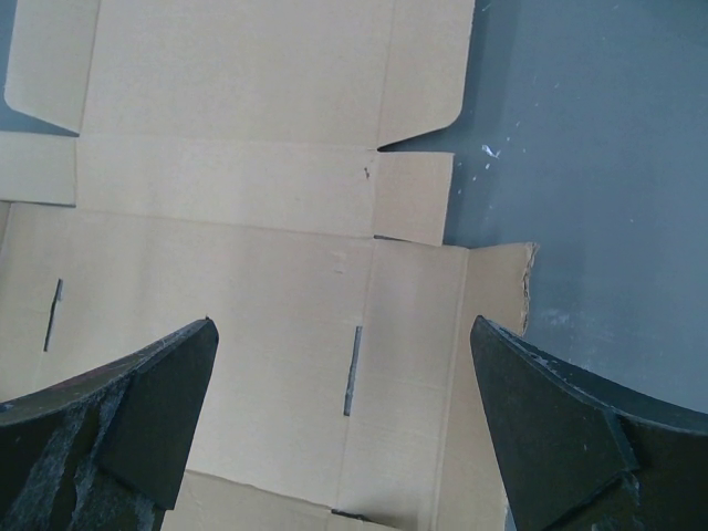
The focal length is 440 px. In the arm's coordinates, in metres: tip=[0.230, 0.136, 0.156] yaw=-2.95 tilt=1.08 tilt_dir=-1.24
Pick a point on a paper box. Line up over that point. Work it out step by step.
Paper box: pixel (229, 183)
Going straight down, the gripper lands at: (399, 339)
Offset right in the picture ≈ -0.127 m
Offset up in the picture ≈ 0.117 m
Picture right, in the arm's axes = (cos(yaw), sin(yaw)) = (cos(-2.95), sin(-2.95)) = (-0.982, -0.190)
Picture up, in the arm's axes = (-sin(yaw), cos(yaw)) = (0.190, -0.982)
Move = offset right × picture right + offset up × picture up = -0.127 × (-0.982, -0.190) + 0.117 × (0.190, -0.982) = (0.147, -0.091) m
Goal = tip + move = (0.230, 0.136) + (0.147, -0.091) = (0.377, 0.045) m
Length of the move = √(0.147² + (-0.091)²) = 0.173 m
Lined up already (within 0.02 m)? 0.173 ≥ 0.02, so no
